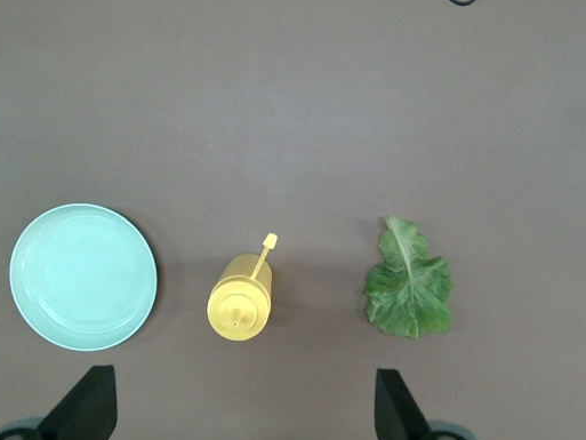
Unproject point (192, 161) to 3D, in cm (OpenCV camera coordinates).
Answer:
(-13.4, -7.8, 58.5)

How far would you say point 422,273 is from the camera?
1.893 ft

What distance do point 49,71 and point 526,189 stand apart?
2.139 ft

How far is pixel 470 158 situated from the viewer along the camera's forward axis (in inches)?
23.13

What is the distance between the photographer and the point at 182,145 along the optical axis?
583 millimetres

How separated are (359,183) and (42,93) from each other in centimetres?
44.0

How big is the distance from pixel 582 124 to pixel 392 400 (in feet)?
1.977

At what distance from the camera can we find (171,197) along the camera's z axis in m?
0.589

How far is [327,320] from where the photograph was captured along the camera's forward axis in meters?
0.604

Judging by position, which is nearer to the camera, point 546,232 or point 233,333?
point 233,333

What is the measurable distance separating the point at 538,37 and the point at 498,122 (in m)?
0.120

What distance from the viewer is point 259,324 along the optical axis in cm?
43.8

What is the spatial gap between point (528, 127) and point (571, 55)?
4.17 inches

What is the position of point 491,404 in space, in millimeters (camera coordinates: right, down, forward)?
(274, 254, 614)

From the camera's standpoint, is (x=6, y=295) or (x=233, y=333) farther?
(x=6, y=295)

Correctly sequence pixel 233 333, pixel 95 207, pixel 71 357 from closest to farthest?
pixel 233 333 < pixel 95 207 < pixel 71 357

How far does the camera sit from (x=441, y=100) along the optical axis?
581 mm

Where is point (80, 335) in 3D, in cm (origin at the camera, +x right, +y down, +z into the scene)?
(-28.9, 15.7, 58.8)

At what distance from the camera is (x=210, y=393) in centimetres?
61.1

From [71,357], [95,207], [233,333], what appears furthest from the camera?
[71,357]

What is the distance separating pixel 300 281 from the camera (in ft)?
1.966

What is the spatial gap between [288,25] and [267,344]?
426 mm
